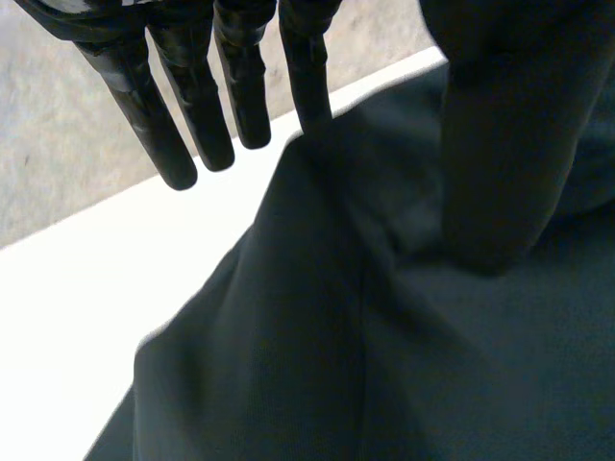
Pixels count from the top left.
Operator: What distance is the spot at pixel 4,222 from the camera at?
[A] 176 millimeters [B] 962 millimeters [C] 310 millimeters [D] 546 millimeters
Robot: [D]
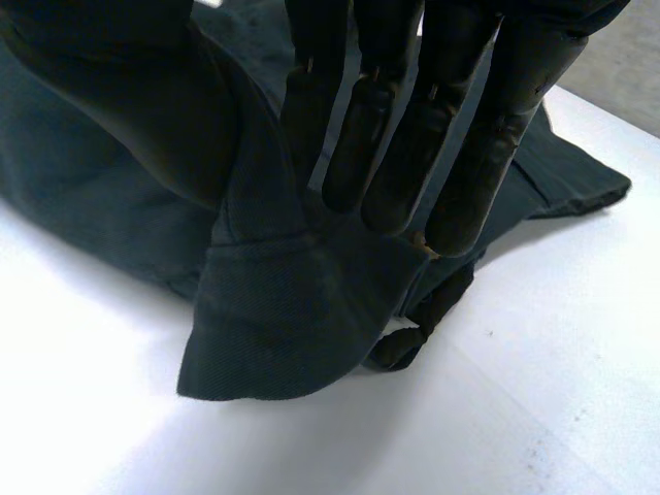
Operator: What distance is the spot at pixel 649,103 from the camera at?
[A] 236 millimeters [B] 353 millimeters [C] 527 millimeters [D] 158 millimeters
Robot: [C]
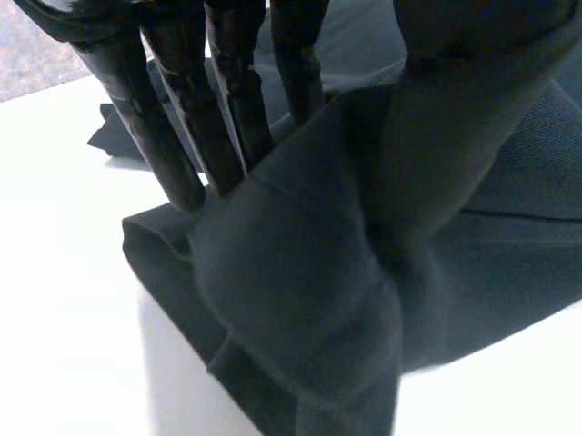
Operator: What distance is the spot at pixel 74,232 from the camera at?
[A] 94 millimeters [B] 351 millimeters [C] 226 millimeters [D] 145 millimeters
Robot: [B]
